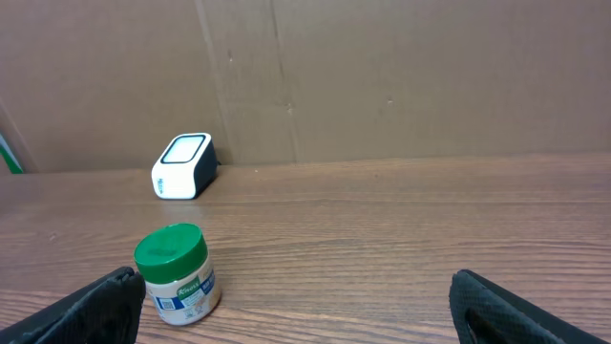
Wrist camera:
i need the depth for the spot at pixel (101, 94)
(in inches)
around 28.0in
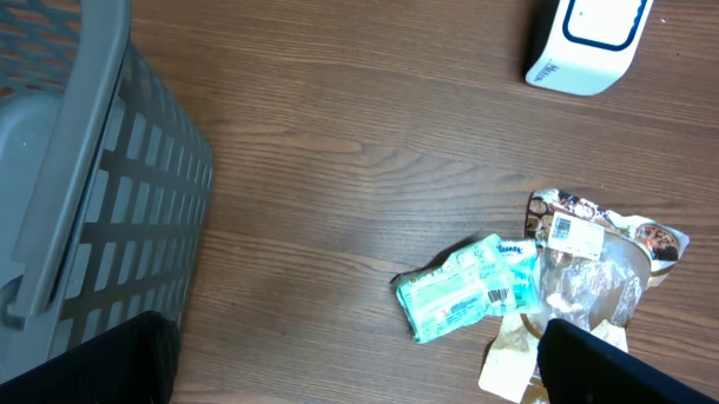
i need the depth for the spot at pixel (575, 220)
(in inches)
around 15.9in
